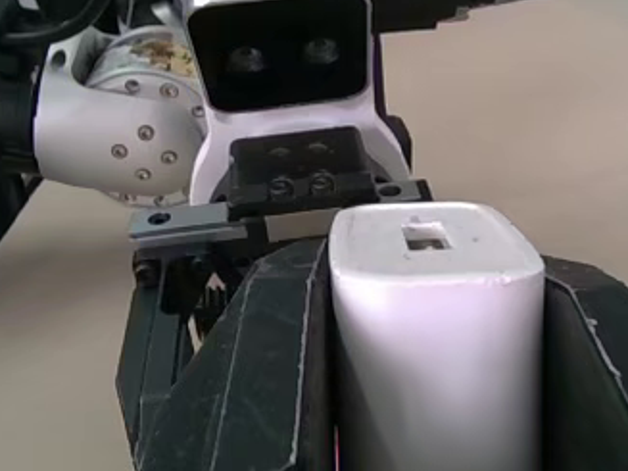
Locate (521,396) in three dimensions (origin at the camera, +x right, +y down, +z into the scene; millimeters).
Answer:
(21, 16, 77)

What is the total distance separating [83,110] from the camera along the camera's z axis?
0.263 m

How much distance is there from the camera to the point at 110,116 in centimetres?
26.4

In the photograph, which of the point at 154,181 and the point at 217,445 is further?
the point at 154,181

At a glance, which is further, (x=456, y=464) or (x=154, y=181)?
(x=154, y=181)

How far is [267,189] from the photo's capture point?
0.182m

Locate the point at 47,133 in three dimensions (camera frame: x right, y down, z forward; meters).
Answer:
(-0.091, -0.035, 0.265)

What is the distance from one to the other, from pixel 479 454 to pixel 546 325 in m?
0.015

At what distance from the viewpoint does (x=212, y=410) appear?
63 millimetres

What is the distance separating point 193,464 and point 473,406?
0.030 m

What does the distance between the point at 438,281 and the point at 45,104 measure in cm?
22.2

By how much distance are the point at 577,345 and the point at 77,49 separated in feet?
0.768

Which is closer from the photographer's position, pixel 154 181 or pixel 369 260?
pixel 369 260

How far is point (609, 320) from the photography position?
0.227 feet

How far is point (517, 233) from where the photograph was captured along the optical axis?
0.274ft

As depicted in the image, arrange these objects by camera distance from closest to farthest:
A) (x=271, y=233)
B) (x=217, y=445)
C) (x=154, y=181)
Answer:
(x=217, y=445) → (x=271, y=233) → (x=154, y=181)

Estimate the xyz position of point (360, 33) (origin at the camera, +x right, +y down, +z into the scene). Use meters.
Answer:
(0.011, -0.046, 0.171)

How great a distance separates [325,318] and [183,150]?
0.201 metres

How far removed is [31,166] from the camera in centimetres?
27.9

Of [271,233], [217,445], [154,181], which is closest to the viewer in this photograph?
[217,445]

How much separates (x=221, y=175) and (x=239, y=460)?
14.9 cm

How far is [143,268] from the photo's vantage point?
184mm

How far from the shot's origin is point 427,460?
0.255 feet
